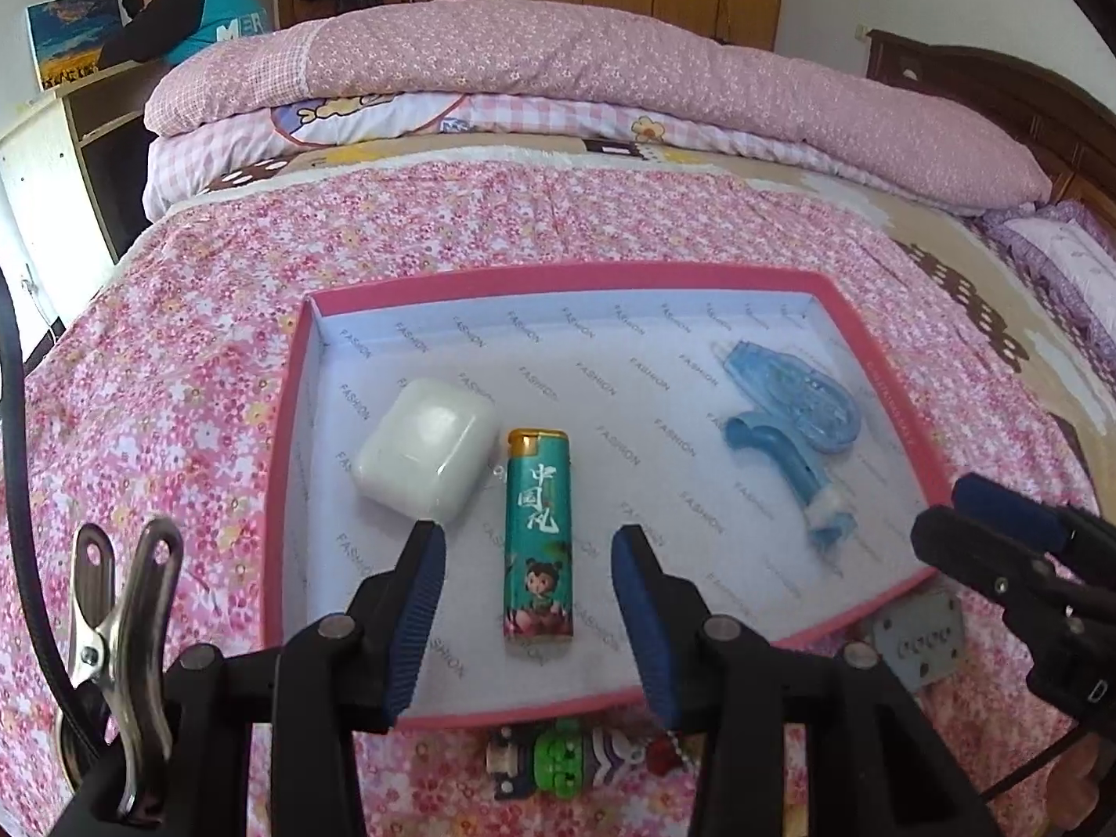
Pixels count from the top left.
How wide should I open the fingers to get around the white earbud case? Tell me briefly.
The white earbud case is roughly 4.2 centimeters across.

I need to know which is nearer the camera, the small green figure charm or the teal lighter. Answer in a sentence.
Of the two, the small green figure charm and the teal lighter, the one nearest the camera is the small green figure charm.

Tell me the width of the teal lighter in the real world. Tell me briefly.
Measured across, the teal lighter comes to 2.3 centimeters.

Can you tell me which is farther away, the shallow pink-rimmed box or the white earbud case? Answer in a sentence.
Given the shallow pink-rimmed box and the white earbud case, the farther one from the lens is the shallow pink-rimmed box.

